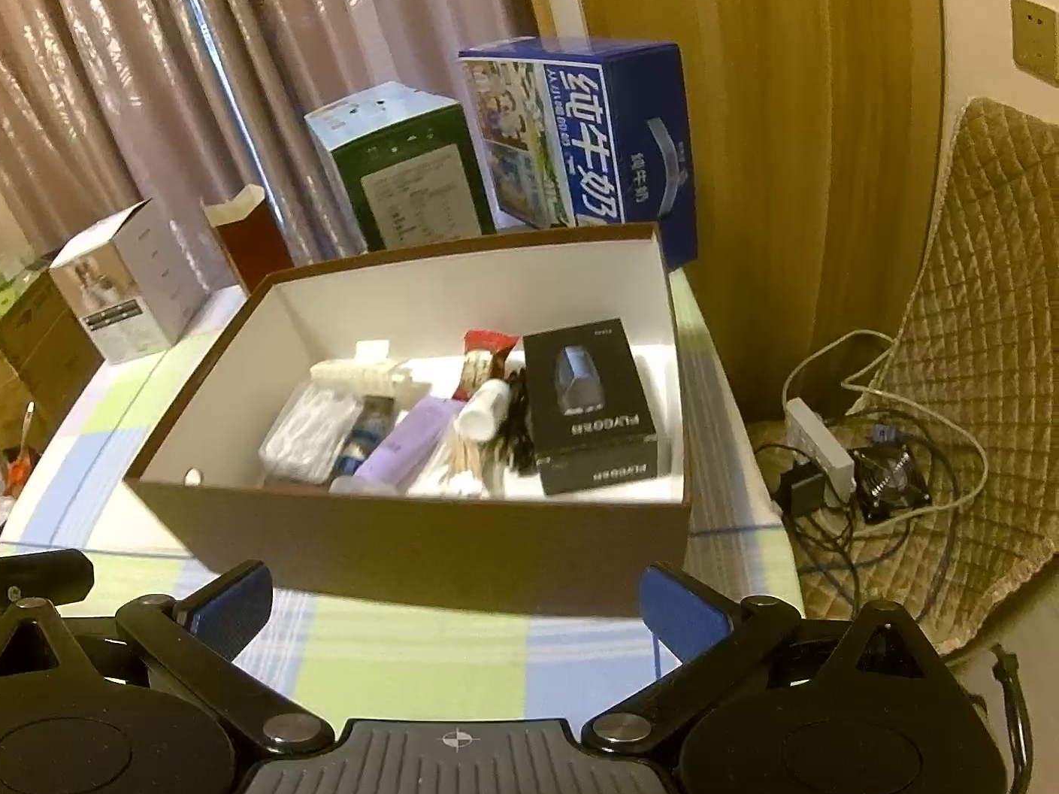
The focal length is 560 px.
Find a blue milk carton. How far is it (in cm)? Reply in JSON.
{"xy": [585, 132], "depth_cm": 44.4}
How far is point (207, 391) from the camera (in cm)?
40.4
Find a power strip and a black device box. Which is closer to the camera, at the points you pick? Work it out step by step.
Power strip: at (806, 428), depth ≈ 62.6 cm
Black device box: at (589, 410), depth ≈ 36.0 cm
Compare the depths: 36.0 < 62.6
Answer: black device box
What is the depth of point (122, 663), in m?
0.074
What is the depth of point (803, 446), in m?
0.635
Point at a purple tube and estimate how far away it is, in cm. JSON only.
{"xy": [405, 448], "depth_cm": 42.7}
